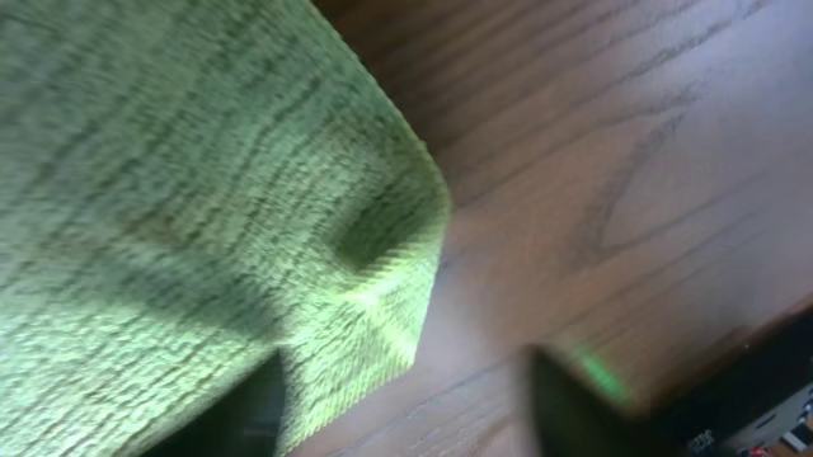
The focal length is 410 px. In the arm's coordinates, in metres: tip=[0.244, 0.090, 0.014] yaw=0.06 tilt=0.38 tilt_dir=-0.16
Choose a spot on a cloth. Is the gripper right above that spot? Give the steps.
Cloth: pixel (224, 198)
Spot straight below the gripper: (373, 319)
Error right in the image ≈ -0.030 m
Error up in the image ≈ 0.041 m
Image right, in the arm's axes = (cos(yaw), sin(yaw)) = (cos(0.06), sin(0.06)) = (0.998, 0.060)
Image up, in the arm's axes = (-sin(yaw), cos(yaw)) = (-0.060, 0.998)
Move = error right × image right + error up × image up = -0.030 × (0.998, 0.060) + 0.041 × (-0.060, 0.998) = (-0.032, 0.039) m
New position = tip + move = (0.244, 0.090) + (-0.032, 0.039) = (0.212, 0.129) m
Length of the move = √((-0.032)² + 0.039²) = 0.050 m
Lined up (within 0.02 m)? 0.050 ≥ 0.02, so no
